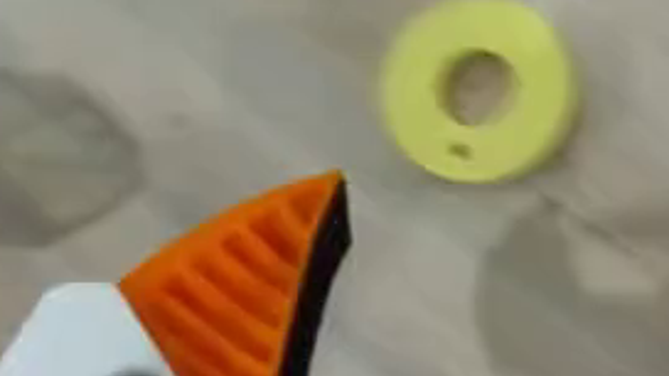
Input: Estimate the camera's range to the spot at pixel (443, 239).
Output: Roughly 0.436 meters
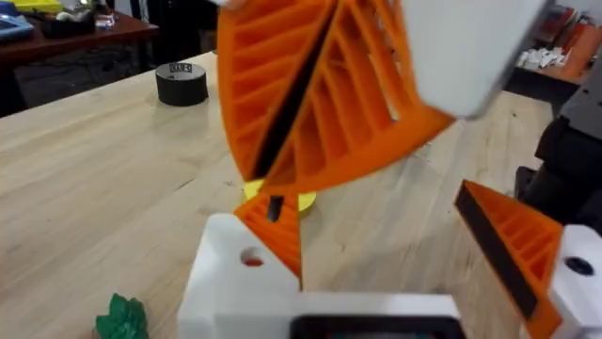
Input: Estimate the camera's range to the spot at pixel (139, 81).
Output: Roughly 0.665 meters
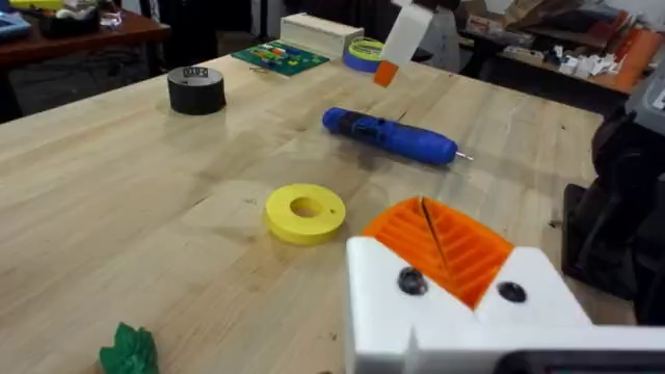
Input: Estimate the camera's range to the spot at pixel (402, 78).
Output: Roughly 0.861 meters
